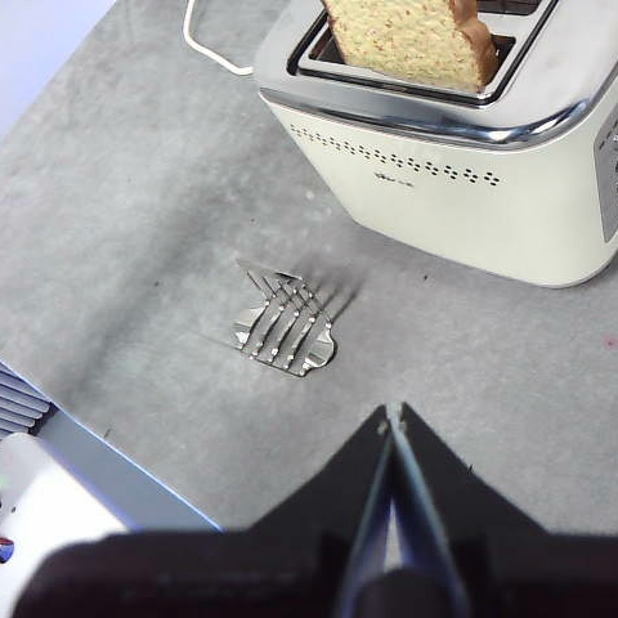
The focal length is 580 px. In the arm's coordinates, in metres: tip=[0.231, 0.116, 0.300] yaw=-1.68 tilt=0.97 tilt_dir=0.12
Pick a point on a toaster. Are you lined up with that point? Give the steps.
Toaster: at (519, 179)
Going straight down, the gripper lands at: (540, 596)
Error right in the image ~ 0.029 m (measured in the arm's xy plane; from this camera angle, the point appears left of the landing spot)
Error up in the image ~ 0.194 m
Image right, in the arm's axes = (cos(yaw), sin(yaw)) = (cos(-1.68), sin(-1.68)) = (-0.109, -0.994)
Image up, in the arm's axes = (-sin(yaw), cos(yaw)) = (0.994, -0.109)
Move = error right * image right + error up * image up = 0.029 * (-0.109, -0.994) + 0.194 * (0.994, -0.109) = (0.190, -0.050) m
Goal = tip + move = (0.231, 0.116) + (0.190, -0.050) = (0.421, 0.066) m
Length of the move = sqrt(0.190**2 + (-0.050)**2) = 0.196 m
Lined up (within 0.02 m)? 0.196 >= 0.02, so no
